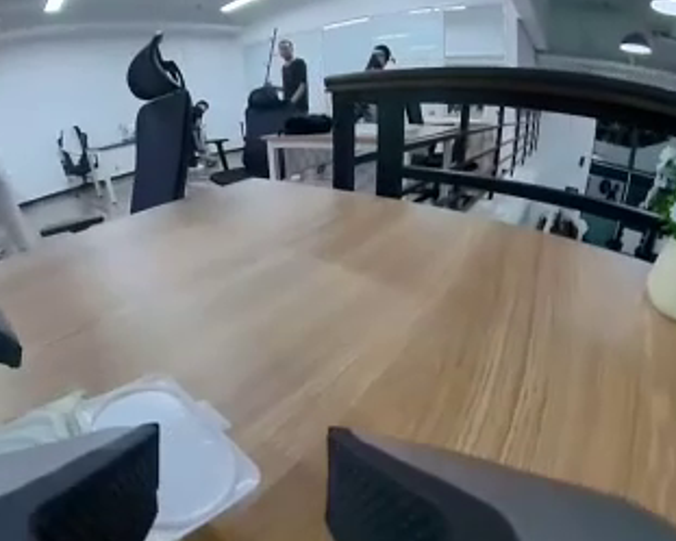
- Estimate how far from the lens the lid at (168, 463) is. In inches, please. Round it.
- 5 in
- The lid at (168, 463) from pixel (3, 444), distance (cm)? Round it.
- 9 cm
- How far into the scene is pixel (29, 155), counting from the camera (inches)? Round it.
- 140 in
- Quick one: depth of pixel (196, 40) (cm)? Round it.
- 501 cm
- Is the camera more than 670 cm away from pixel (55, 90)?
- no
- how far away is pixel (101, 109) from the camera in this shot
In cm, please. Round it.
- 426 cm
